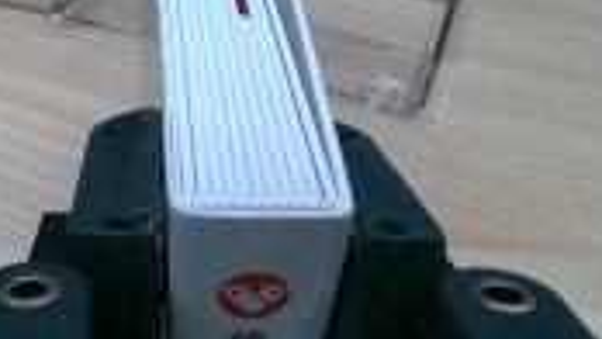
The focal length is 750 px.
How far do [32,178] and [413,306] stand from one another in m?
0.196

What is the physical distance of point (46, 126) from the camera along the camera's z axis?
26.8 cm

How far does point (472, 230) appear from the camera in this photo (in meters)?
0.254

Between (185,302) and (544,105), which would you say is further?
(544,105)

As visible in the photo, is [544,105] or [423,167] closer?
[423,167]

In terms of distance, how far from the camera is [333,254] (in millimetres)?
78

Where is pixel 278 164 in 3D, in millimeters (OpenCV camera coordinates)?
(-3, -1, 79)

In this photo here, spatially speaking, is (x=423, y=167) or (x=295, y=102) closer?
(x=295, y=102)

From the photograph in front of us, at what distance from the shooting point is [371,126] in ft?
0.950

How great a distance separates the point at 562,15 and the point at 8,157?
0.844ft

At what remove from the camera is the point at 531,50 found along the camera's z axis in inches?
13.50

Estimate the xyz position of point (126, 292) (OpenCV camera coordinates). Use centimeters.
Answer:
(-1.8, 1.3, 7.5)

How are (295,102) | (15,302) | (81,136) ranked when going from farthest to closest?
(81,136)
(295,102)
(15,302)

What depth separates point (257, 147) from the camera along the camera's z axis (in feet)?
0.264

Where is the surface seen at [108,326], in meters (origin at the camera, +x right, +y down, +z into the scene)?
(-0.020, 0.016, 0.076)

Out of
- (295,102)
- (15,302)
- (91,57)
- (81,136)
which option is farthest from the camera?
(91,57)

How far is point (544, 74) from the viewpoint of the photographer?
0.329m

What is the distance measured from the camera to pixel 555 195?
27.1 centimetres

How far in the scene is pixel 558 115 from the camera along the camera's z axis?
307 mm

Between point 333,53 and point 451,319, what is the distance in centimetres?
25.9

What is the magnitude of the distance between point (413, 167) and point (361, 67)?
2.42 inches

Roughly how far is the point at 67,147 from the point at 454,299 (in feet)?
0.691
